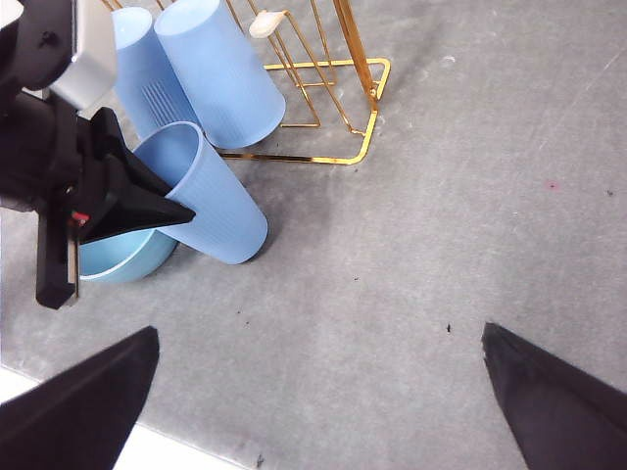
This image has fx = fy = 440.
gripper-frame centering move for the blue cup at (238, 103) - left by 7.0cm; up by 4.0cm
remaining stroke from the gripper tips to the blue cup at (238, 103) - 28.4cm
